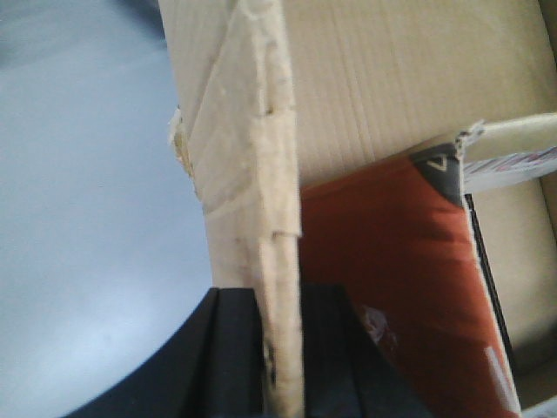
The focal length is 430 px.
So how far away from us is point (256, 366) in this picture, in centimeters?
Approx. 7.9 cm

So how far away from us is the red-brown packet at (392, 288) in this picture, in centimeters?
Approx. 17.2 cm

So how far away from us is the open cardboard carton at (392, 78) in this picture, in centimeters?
Approx. 30.0 cm

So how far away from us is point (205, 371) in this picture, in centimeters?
Approx. 7.8 cm

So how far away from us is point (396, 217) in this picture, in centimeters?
Approx. 14.7 cm

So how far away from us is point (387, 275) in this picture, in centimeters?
Approx. 16.9 cm

